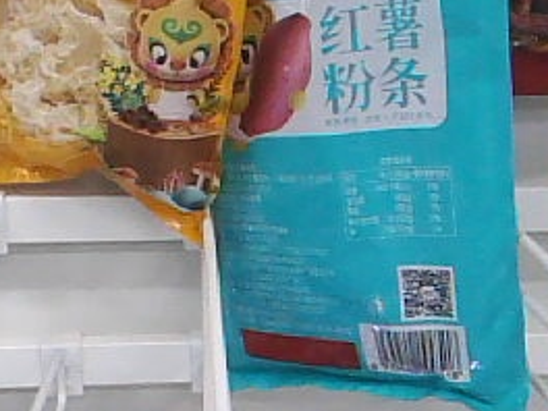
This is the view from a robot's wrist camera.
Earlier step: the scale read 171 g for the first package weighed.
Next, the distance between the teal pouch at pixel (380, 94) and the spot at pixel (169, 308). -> Approx. 22.3 centimetres
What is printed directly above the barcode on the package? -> A square QR code is printed directly above the barcode.
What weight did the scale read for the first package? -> The scale read 171 g for the first package.
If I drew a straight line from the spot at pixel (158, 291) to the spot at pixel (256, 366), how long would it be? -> Approx. 9.0 centimetres
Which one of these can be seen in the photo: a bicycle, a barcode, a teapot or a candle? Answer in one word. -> Barcode
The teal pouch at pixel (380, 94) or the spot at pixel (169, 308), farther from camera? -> The spot at pixel (169, 308)
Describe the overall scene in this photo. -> Two packaged food products hang or stand in front of a white rack. One is a yellow-orange package with a cartoon lion, and the other is a large teal package with Chinese text and printed codes. The teal one takes up much of the right side of the view.
